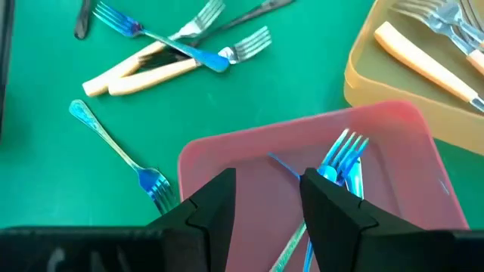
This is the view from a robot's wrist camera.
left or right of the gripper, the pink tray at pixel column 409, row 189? right
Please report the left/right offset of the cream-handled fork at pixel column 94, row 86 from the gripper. left by 19.5 cm
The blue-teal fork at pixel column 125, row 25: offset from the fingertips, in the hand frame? left by 17.4 cm, then up by 8.2 cm, then forward by 26.7 cm
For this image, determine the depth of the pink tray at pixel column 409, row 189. 21.3 cm
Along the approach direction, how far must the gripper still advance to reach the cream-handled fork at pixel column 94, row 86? 20.5 cm
